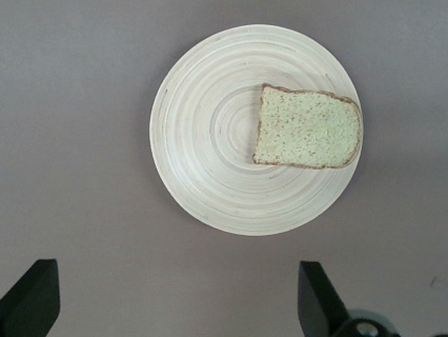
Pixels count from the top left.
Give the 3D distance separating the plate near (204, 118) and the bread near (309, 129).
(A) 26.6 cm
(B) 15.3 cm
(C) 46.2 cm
B
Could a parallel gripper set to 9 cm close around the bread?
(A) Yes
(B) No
B
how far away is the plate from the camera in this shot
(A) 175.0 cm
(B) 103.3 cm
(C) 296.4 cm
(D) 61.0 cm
D
